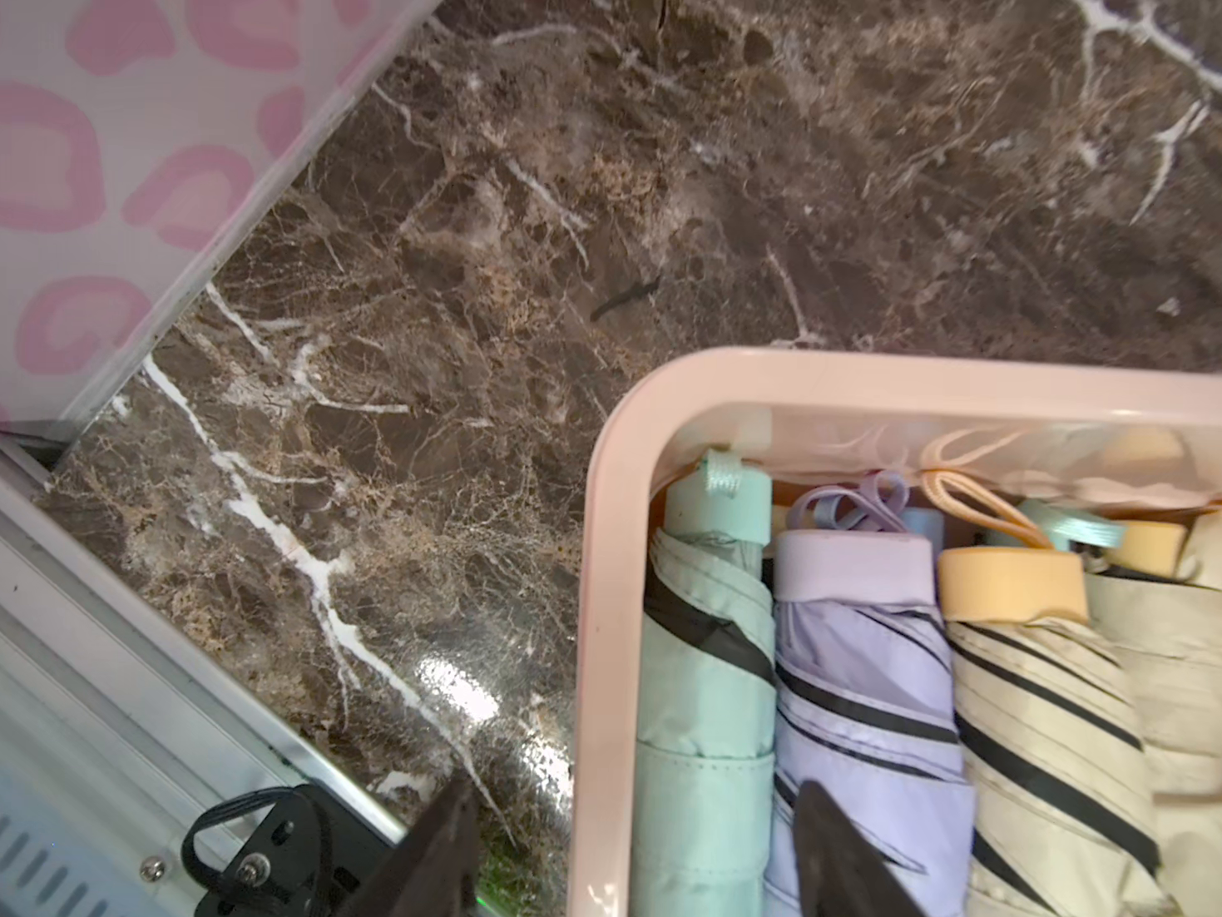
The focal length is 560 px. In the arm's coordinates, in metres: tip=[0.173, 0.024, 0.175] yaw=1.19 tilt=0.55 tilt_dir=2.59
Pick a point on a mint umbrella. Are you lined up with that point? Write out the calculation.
Mint umbrella: pixel (704, 686)
Spot straight below the gripper: (622, 761)
Offset right in the picture ≈ 0.028 m
Offset up in the picture ≈ 0.002 m
Picture right, in the arm's axes = (cos(yaw), sin(yaw)) = (cos(1.19), sin(1.19)) = (0.372, 0.928)
Picture up, in the arm's axes = (-sin(yaw), cos(yaw)) = (-0.928, 0.372)
Move = offset right × picture right + offset up × picture up = 0.028 × (0.372, 0.928) + 0.002 × (-0.928, 0.372) = (0.009, 0.027) m
New position = tip + move = (0.173, 0.024) + (0.009, 0.027) = (0.182, 0.051) m
Distance to move = √(0.009² + 0.027²) = 0.028 m
Lined up (within 0.02 m)? 0.028 ≥ 0.02, so no
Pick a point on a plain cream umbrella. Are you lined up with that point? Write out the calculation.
Plain cream umbrella: pixel (1182, 670)
Spot straight below the gripper: (622, 761)
Offset right in the picture ≈ 0.223 m
Offset up in the picture ≈ -0.006 m, ignoring height (the point only appears above the landing spot because of the viewpoint)
Picture right, in the arm's axes = (cos(yaw), sin(yaw)) = (cos(1.19), sin(1.19)) = (0.372, 0.928)
Picture up, in the arm's axes = (-sin(yaw), cos(yaw)) = (-0.928, 0.372)
Move = offset right × picture right + offset up × picture up = 0.223 × (0.372, 0.928) + (-0.006) × (-0.928, 0.372) = (0.089, 0.205) m
New position = tip + move = (0.173, 0.024) + (0.089, 0.205) = (0.262, 0.229) m
Distance to move = √(0.089² + 0.205²) = 0.223 m
Lined up (within 0.02 m)? 0.223 ≥ 0.02, so no
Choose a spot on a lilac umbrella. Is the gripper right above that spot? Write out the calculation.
Lilac umbrella: pixel (862, 670)
Spot straight below the gripper: (622, 761)
Offset right in the picture ≈ 0.080 m
Offset up in the picture ≈ 0.004 m
Picture right, in the arm's axes = (cos(yaw), sin(yaw)) = (cos(1.19), sin(1.19)) = (0.372, 0.928)
Picture up, in the arm's axes = (-sin(yaw), cos(yaw)) = (-0.928, 0.372)
Move = offset right × picture right + offset up × picture up = 0.080 × (0.372, 0.928) + 0.004 × (-0.928, 0.372) = (0.026, 0.076) m
New position = tip + move = (0.173, 0.024) + (0.026, 0.076) = (0.199, 0.100) m
Distance to move = √(0.026² + 0.076²) = 0.080 m
Lined up (within 0.02 m)? 0.080 ≥ 0.02, so no
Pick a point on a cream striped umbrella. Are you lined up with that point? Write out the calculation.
Cream striped umbrella: pixel (1045, 713)
Spot straight below the gripper: (622, 761)
Offset right in the picture ≈ 0.133 m
Offset up in the picture ≈ -0.007 m, ignoring height (the point only appears above the landing spot because of the viewpoint)
Picture right, in the arm's axes = (cos(yaw), sin(yaw)) = (cos(1.19), sin(1.19)) = (0.372, 0.928)
Picture up, in the arm's axes = (-sin(yaw), cos(yaw)) = (-0.928, 0.372)
Move = offset right × picture right + offset up × picture up = 0.133 × (0.372, 0.928) + (-0.007) × (-0.928, 0.372) = (0.056, 0.121) m
New position = tip + move = (0.173, 0.024) + (0.056, 0.121) = (0.229, 0.145) m
Distance to move = √(0.056² + 0.121²) = 0.133 m
Lined up (within 0.02 m)? 0.133 ≥ 0.02, so no
